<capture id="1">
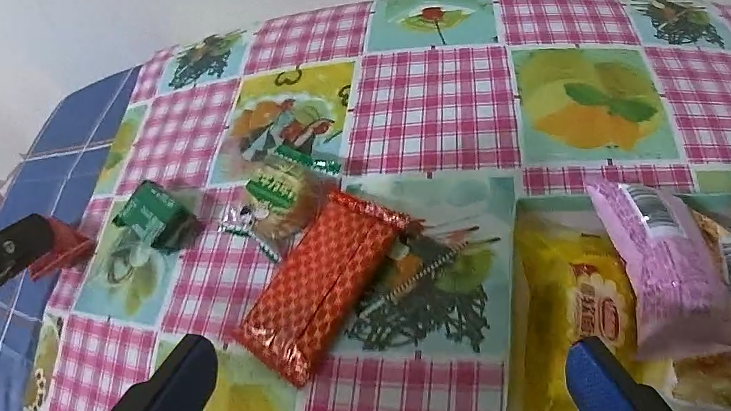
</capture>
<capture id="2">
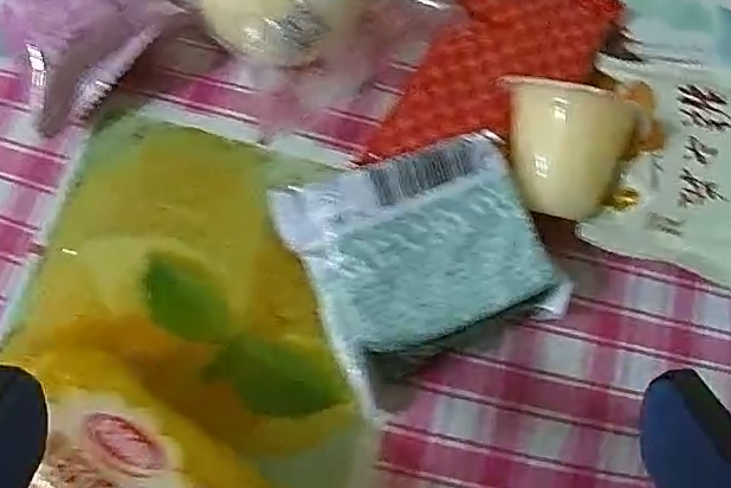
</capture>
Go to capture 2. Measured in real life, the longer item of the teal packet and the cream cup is the teal packet.
